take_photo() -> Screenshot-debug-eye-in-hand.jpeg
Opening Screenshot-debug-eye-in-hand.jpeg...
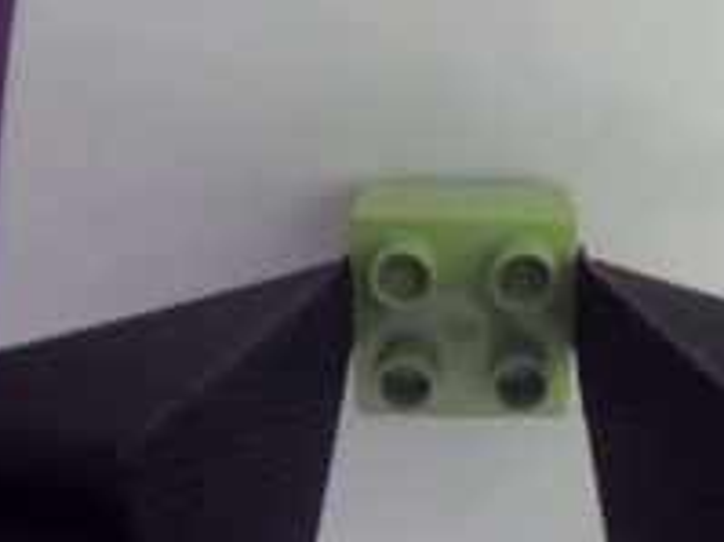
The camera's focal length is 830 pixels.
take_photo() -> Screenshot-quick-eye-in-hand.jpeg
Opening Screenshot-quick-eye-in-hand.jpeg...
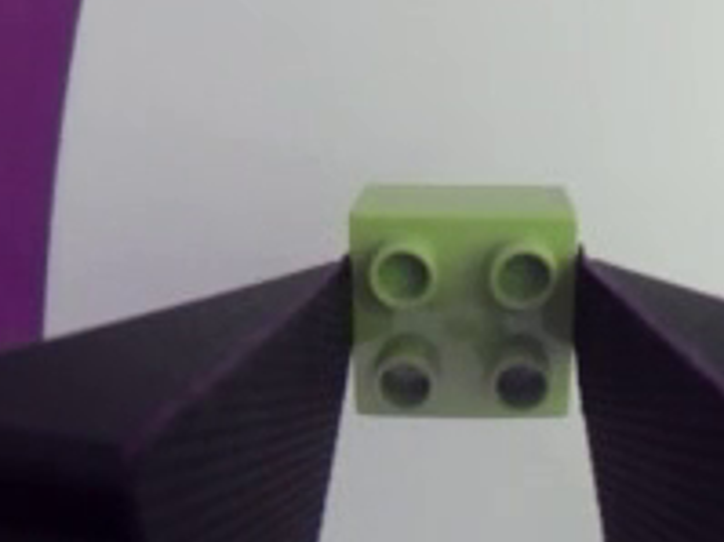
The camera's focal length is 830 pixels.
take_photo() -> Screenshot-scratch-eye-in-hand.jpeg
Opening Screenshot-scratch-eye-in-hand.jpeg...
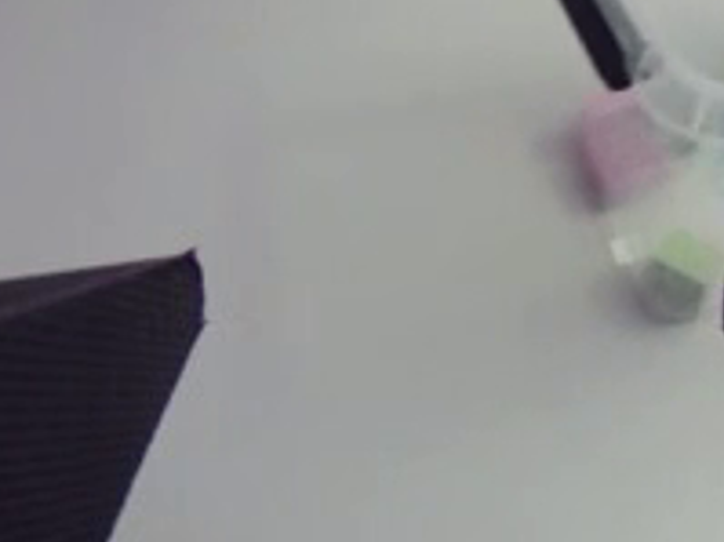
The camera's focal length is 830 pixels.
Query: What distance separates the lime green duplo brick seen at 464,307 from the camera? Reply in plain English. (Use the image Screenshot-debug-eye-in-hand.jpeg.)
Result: The lime green duplo brick seen at 464,307 sits about 11.2 centimetres away.
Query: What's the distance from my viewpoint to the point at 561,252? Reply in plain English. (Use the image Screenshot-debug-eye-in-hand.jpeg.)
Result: Roughly 10.7 centimetres.
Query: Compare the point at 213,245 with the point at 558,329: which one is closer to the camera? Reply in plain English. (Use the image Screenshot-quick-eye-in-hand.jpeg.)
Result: Pretty sure it's the point at 558,329.
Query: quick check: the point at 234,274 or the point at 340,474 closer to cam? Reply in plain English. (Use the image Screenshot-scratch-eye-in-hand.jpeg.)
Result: The point at 340,474 is nearer the lens.
